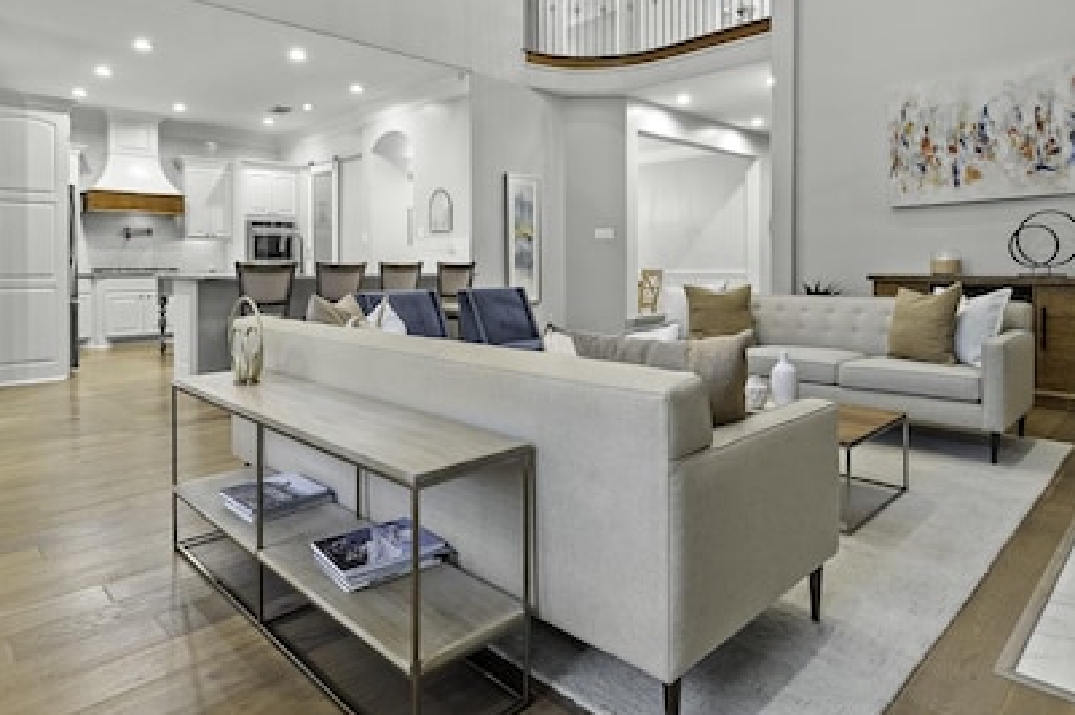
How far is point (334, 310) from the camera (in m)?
3.395
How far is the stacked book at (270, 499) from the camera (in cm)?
229.1
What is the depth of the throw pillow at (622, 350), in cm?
181.6
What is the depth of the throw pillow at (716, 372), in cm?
173.3
